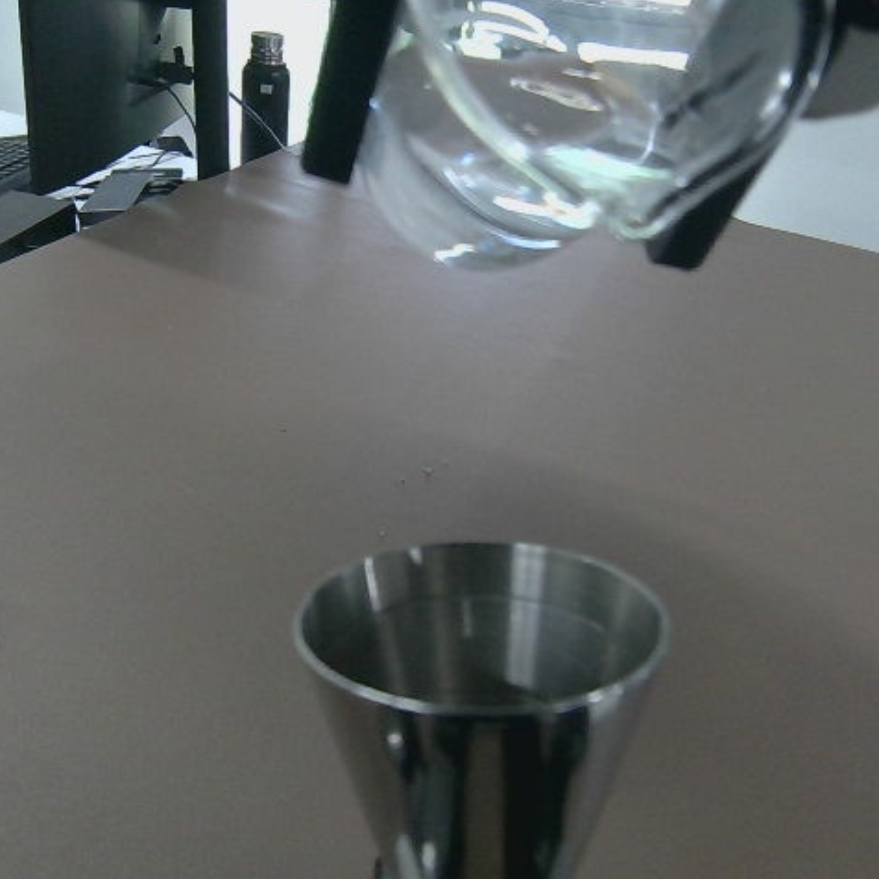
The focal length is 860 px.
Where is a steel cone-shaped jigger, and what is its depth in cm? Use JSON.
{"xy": [479, 678], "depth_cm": 14.3}
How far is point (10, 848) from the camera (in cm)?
32.9
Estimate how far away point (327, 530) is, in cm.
51.1
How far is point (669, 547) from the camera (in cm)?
53.7
